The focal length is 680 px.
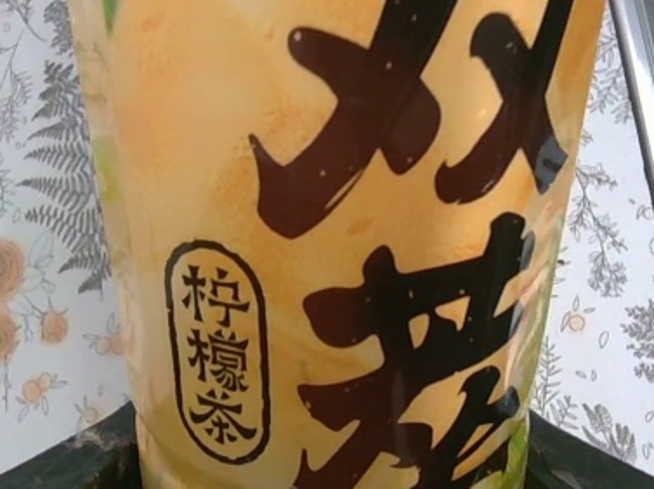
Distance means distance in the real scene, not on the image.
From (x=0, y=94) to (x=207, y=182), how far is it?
17.49 inches

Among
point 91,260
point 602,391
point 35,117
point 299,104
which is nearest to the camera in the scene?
point 299,104

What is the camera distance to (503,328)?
0.070 metres

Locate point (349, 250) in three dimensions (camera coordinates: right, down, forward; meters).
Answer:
(0.002, 0.001, 0.061)

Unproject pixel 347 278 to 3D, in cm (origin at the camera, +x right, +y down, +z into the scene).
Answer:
(0.2, 0.3, 6.2)

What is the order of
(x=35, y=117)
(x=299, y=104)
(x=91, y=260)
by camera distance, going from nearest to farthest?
(x=299, y=104) < (x=91, y=260) < (x=35, y=117)

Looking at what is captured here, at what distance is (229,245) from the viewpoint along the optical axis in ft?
0.203

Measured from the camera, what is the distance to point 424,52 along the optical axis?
0.056 metres

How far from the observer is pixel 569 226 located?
0.337m

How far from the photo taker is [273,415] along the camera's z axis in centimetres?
6.7

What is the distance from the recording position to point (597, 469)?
86 millimetres

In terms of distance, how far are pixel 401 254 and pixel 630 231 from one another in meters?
0.303

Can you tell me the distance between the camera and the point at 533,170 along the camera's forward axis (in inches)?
2.57

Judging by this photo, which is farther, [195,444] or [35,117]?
[35,117]

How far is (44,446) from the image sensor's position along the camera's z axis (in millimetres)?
376

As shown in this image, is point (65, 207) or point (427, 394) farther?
point (65, 207)

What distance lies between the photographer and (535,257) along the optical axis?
0.230 ft

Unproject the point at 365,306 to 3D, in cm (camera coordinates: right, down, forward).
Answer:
(0.4, 0.6, 6.3)

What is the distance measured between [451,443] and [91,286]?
1.172ft

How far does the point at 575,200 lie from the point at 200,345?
306 mm

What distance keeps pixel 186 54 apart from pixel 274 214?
1.5cm

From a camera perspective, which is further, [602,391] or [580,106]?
[602,391]

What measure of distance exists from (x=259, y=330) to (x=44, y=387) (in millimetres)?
365
